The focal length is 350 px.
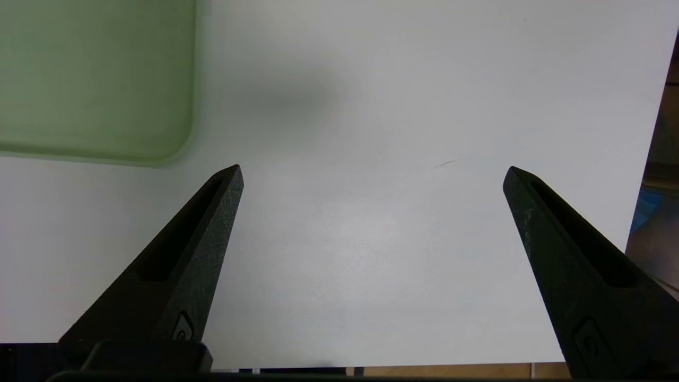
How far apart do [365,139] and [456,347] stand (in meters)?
0.21

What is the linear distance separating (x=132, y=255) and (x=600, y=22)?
0.43 m

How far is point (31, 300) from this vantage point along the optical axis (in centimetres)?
25.4

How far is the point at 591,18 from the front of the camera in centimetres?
29.0

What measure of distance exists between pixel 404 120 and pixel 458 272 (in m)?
0.14

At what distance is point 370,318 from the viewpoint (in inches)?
11.82

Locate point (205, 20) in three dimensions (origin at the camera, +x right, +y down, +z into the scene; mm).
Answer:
(-98, -123, 244)

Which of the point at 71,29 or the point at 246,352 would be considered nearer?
the point at 71,29

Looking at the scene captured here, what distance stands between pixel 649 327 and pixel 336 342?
26.6 cm

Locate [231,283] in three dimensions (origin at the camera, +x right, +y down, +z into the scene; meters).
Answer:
(-0.089, 0.072, 0.276)

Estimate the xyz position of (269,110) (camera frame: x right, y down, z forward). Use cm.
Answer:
(-5.5, -6.2, 26.0)

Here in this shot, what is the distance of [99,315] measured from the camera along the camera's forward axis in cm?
6.1

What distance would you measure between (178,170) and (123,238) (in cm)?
6.6

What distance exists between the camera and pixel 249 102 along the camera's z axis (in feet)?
0.84

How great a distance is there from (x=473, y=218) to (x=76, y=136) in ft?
1.03

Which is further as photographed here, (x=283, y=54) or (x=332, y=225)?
(x=332, y=225)

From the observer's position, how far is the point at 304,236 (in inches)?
11.01

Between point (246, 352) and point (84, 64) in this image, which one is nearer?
point (84, 64)

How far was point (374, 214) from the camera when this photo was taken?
0.937 ft

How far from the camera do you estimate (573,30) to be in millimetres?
289

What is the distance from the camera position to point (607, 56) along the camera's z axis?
0.30 meters
